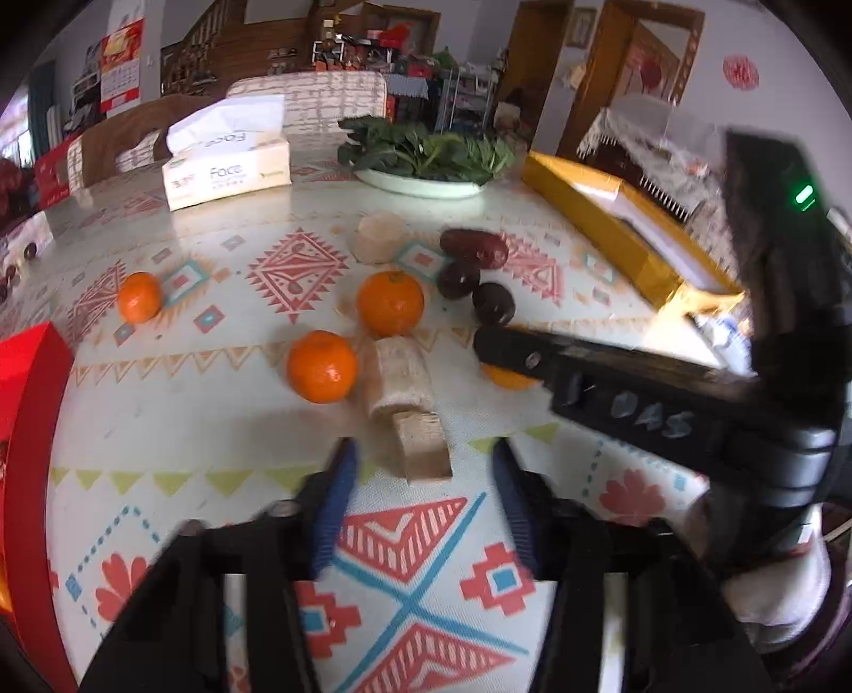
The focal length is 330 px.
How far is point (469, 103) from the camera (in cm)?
287.1
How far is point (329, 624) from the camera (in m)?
0.089
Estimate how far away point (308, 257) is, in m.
0.219
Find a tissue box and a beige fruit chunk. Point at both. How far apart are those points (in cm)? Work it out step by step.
Tissue box: at (238, 162), depth ~ 24.3 cm
Beige fruit chunk: at (421, 436), depth ~ 11.7 cm
Gap in the image plane ~ 28.9 cm
Depth gap = 24.3 - 11.7 = 12.6 cm
Total distance = sqrt(gap in the image plane**2 + depth gap**2) = sqrt(28.9**2 + 12.6**2) = 31.5 cm
